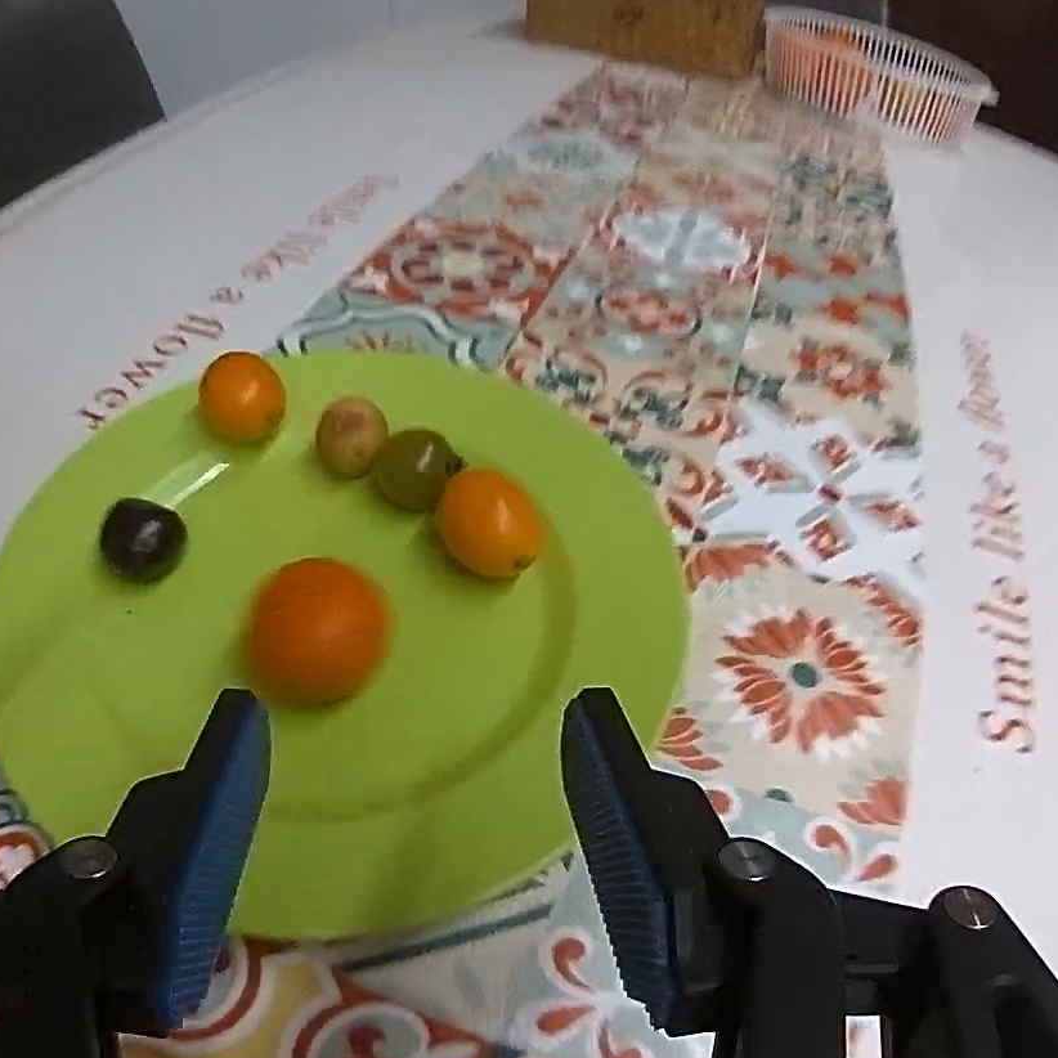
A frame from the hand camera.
Q: The larger orange fruit at pixel x=318, y=632 — how wide is it in reality in cm? Leave out the unit.
A: 3.9
Q: What's the range from the camera to the dark plum at pixel x=144, y=538 in cm? Leave out the unit.
A: 24.2
Q: Looking at this photo, is the wicker box at pixel x=644, y=1 or the green plate at pixel x=406, y=806 farther from where the picture was taken?
A: wicker box
Q: Which of the white basket at pixel x=875, y=72 or the larger orange fruit at pixel x=318, y=632 is the shorter distance from the camera?
A: larger orange fruit
